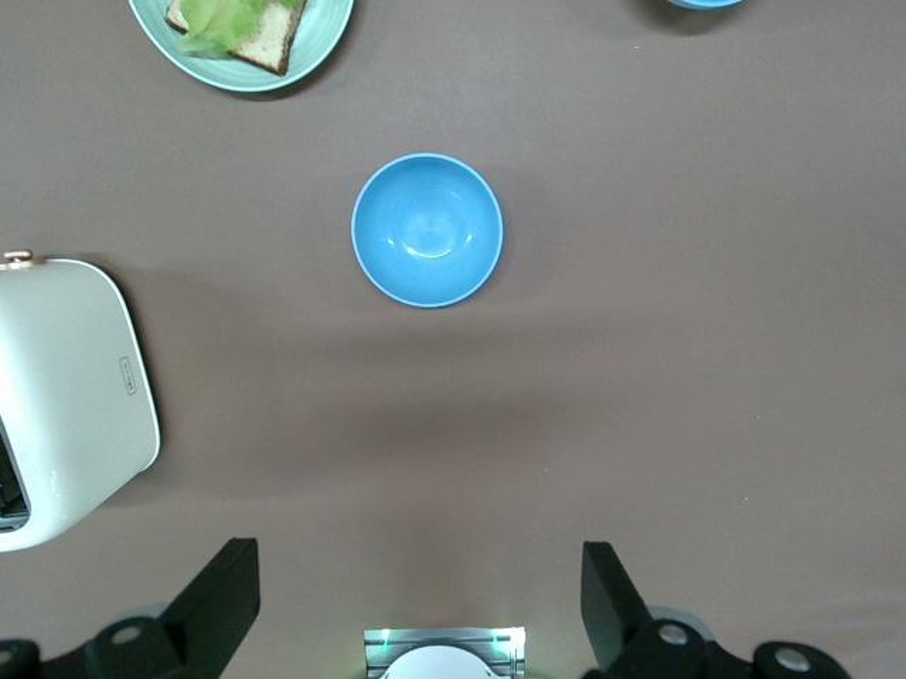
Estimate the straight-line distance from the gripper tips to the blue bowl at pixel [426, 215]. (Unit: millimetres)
~405 mm
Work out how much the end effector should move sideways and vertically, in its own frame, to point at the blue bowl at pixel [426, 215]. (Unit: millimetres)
left: 20 mm, up: 154 mm
